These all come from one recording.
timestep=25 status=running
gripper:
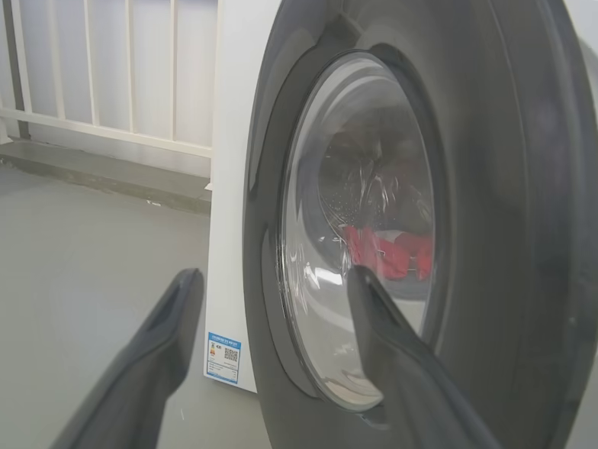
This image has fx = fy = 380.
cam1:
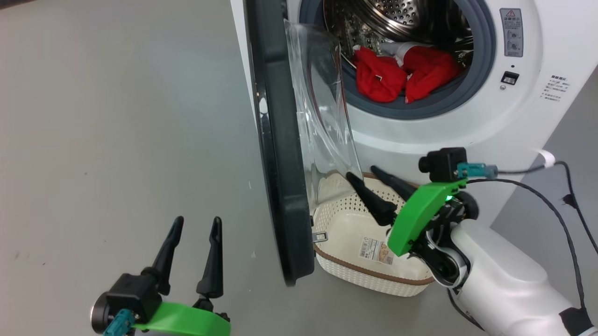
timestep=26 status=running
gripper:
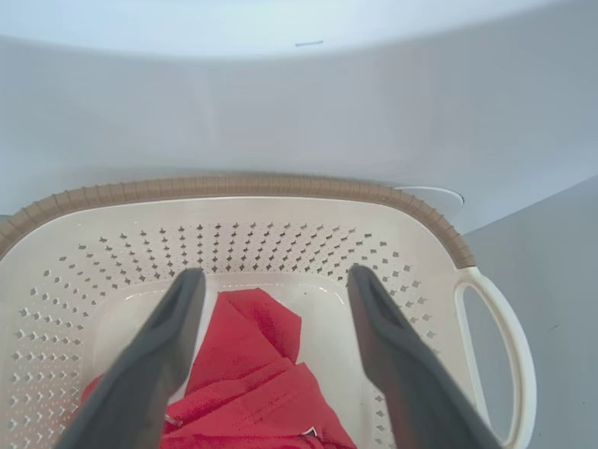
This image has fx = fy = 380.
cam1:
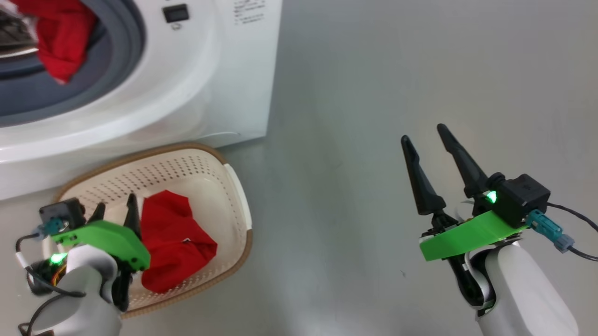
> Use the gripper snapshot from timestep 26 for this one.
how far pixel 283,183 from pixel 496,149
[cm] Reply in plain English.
About 12.7cm.
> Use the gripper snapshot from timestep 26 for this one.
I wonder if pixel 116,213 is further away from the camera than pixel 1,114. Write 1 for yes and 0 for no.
1
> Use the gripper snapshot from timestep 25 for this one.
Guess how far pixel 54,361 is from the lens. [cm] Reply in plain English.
Somewhere near 72.6cm.
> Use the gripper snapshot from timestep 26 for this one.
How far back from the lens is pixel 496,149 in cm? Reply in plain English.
Estimated at 22.0cm.
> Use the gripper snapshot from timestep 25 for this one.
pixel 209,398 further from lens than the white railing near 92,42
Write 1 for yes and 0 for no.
0
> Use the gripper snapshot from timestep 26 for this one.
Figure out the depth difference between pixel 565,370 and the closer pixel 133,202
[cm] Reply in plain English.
Roughly 21.4cm farther from the camera.
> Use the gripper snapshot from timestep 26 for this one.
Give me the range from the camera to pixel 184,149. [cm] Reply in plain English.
I'd say 19.7cm.
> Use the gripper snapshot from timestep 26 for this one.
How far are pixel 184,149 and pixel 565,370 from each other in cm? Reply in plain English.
Looks like 47.7cm.
